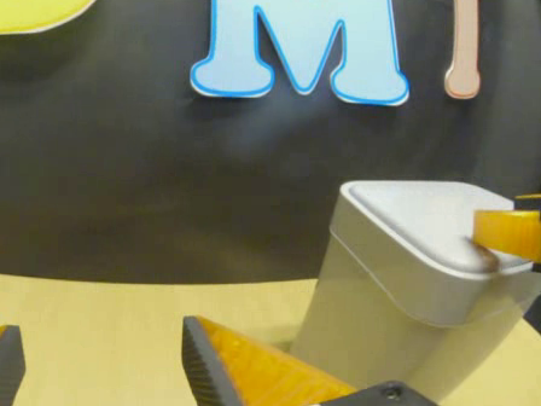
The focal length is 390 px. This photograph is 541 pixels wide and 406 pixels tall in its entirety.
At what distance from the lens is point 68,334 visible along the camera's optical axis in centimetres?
44.9

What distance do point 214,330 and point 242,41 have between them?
46.4 cm

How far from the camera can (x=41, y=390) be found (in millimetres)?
346

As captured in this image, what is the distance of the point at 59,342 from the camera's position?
1.405ft

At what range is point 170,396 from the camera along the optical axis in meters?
0.404

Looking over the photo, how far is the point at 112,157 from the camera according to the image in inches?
19.60

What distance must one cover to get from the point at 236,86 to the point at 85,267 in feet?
1.294

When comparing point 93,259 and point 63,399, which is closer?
point 63,399

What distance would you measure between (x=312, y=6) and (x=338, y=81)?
0.131 m

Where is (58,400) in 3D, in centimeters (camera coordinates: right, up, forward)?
(-20.7, -27.4, 34.4)

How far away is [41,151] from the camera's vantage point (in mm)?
456

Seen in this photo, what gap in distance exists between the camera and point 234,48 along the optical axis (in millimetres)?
493

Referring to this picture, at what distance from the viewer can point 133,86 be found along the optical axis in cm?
47.1

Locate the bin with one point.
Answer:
(417, 280)

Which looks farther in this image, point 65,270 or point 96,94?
point 65,270

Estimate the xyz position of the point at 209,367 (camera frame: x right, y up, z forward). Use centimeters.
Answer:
(-1.4, -6.2, 11.6)

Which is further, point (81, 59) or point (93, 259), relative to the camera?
point (93, 259)

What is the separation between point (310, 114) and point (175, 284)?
1.239ft
